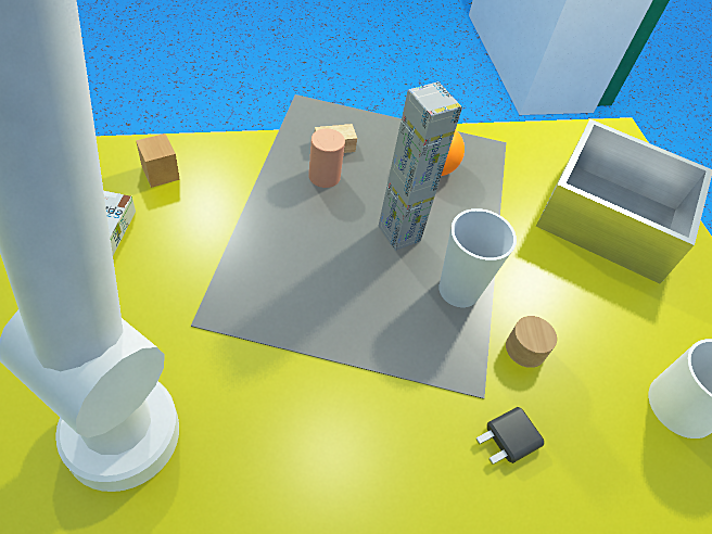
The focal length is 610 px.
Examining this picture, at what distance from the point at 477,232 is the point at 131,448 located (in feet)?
1.345

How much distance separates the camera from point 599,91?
1940mm

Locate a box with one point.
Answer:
(418, 163)

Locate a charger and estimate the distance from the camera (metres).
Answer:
(512, 435), 0.607 metres

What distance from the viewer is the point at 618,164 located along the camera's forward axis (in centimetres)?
83.7

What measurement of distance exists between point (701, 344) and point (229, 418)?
0.480 metres

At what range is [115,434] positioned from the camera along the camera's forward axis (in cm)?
50.5

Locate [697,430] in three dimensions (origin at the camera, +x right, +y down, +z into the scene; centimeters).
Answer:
(34.7, 16.6, 62.8)

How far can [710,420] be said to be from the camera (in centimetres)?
60.8

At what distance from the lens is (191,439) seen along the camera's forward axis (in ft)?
1.920

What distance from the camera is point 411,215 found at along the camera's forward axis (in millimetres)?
700

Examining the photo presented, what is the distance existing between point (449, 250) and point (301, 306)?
176mm

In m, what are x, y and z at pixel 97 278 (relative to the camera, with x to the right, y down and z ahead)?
(-0.155, 0.007, 0.366)

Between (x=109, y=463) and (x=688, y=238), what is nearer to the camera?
(x=109, y=463)

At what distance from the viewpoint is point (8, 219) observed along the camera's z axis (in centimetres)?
31.1

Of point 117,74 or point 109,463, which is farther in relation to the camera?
point 117,74

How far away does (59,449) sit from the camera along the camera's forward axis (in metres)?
0.534

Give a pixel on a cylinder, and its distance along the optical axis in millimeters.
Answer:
[326, 157], 751 millimeters

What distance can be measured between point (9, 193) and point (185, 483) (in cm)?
35.2

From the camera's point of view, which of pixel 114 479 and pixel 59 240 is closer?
pixel 59 240

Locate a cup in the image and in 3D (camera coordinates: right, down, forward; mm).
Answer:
[469,267], at (118, 0, 635)
